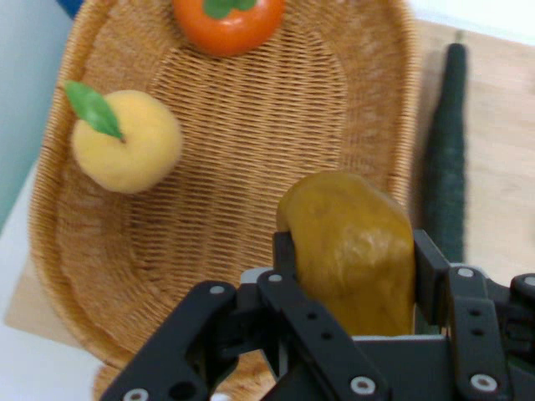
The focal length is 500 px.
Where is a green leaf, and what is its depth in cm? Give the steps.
Position in the image: (89, 104)
Edges: (64, 87), (118, 127)
Size in pixels = √((118 - 64)² + (127 - 87)²) = 67 px
Actual size ≈ 5.2 cm
Distance = focal length · actual size / size in pixels = 500 · 5.2 / 67 = 38.8 cm
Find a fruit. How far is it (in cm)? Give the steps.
Position in the image: (352, 234)
Edges: (296, 253), (413, 253)
Size in pixels = 413 - 296 = 117 px
Actual size ≈ 3.9 cm
Distance = focal length · actual size / size in pixels = 500 · 3.9 / 117 = 16.7 cm
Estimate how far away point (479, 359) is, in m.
0.10
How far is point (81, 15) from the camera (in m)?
0.40
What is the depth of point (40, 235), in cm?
36.8
